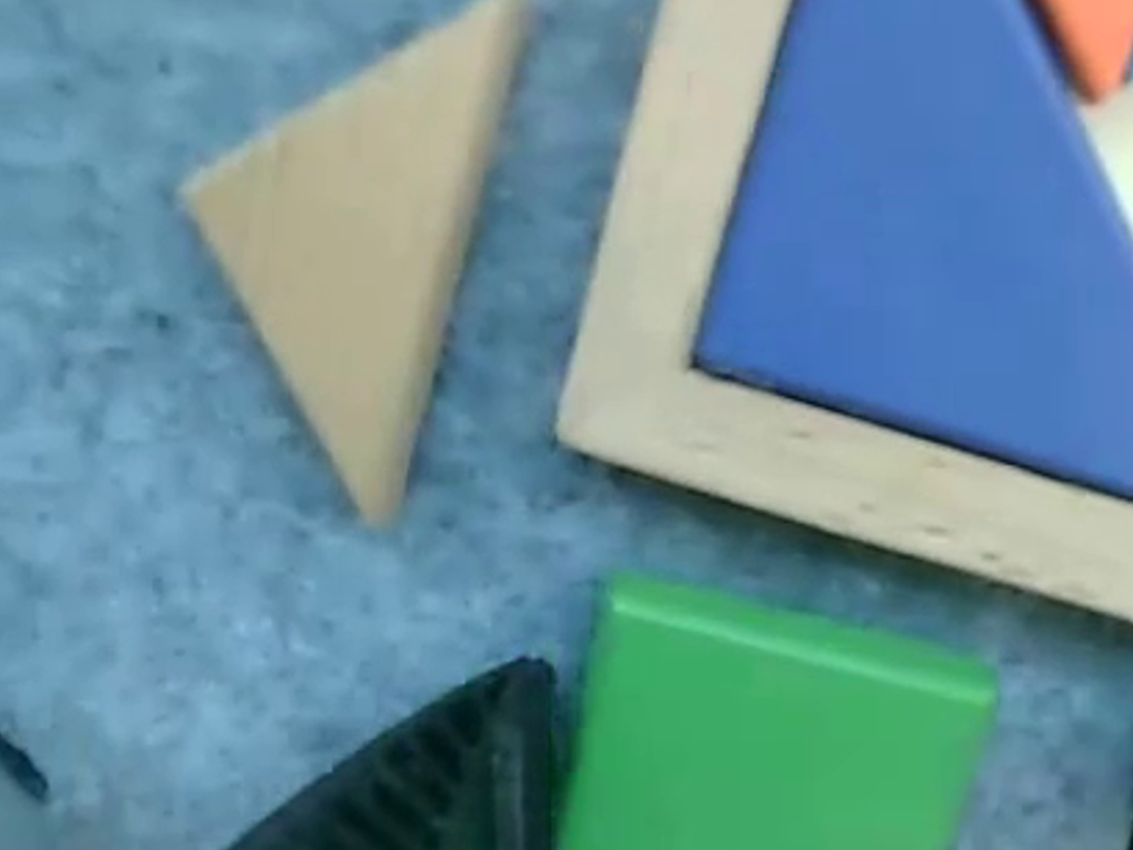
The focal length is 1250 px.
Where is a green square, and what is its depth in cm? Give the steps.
Position in the image: (774, 760)
Opposite edges: (578, 745), (951, 843)
Apparent span = √((951 − 578)² + (843 − 745)²) = 386 px
Physical span ≈ 3.4 cm
Distance = focal length × physical span / apparent span = 1250 × 3.4 / 386 = 11.0 cm
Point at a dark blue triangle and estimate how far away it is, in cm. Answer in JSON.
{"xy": [934, 275], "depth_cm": 9.8}
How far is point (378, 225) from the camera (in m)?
0.10
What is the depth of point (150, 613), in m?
0.13
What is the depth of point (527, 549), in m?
0.12
